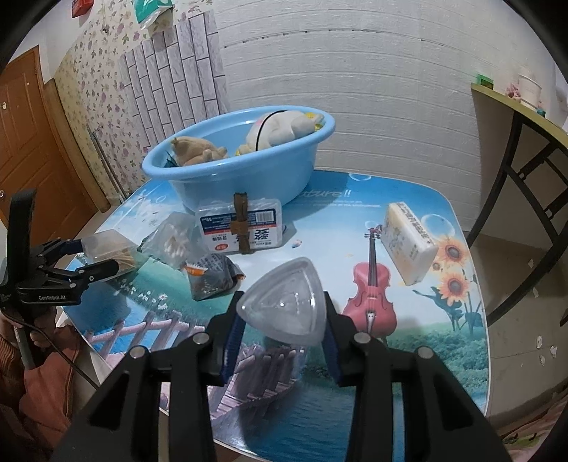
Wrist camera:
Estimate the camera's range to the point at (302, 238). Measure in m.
Around 0.230 m

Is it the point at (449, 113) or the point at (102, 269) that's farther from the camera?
The point at (449, 113)

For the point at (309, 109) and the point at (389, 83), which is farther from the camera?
The point at (389, 83)

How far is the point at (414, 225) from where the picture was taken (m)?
Around 0.159 m

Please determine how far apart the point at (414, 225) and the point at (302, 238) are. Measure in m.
Around 0.115 m

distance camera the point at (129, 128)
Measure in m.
Around 0.921 m

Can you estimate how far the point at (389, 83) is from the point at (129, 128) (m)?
Around 1.311 m

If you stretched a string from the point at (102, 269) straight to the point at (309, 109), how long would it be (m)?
Around 0.342 m

